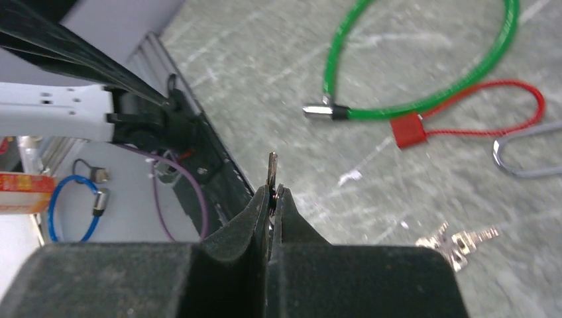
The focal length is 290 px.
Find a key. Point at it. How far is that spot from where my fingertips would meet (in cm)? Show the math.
Where the fingertips would meet: pixel (275, 193), depth ≈ 14.9 cm
Key: pixel (467, 240), depth ≈ 29.0 cm
Ahead = object depth − fingertip depth = 29.0 − 14.9 = 14.1 cm
Right of the fingertips ≈ 19.0 cm
Down from the fingertips ≈ 6.5 cm
Total distance = √(ahead² + right² + down²) = √(14.1² + 19.0² + 6.5²) = 24.5 cm
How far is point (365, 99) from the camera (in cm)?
36.7
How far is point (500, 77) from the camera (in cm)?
29.7
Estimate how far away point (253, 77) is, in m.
0.467
